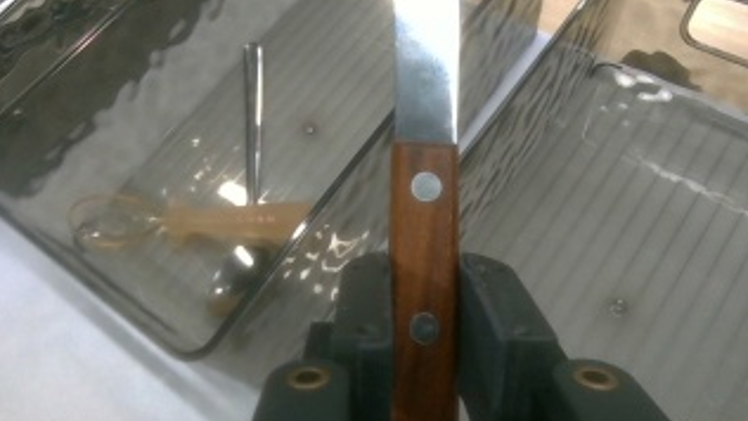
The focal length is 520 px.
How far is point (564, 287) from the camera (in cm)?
24.0
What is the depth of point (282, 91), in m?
0.307
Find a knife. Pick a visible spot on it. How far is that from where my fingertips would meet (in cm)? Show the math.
Where the fingertips would meet: pixel (418, 290), depth ~ 11.2 cm
Knife: pixel (424, 214), depth ~ 8.6 cm
Ahead = object depth - fingertip depth = 8.6 - 11.2 = -2.6 cm
Right of the fingertips ~ -0.1 cm
Down from the fingertips ~ -1.4 cm
Total distance = sqrt(ahead**2 + right**2 + down**2) = sqrt((-2.6)**2 + (-0.1)**2 + (-1.4)**2) = 3.0 cm
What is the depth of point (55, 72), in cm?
23.4
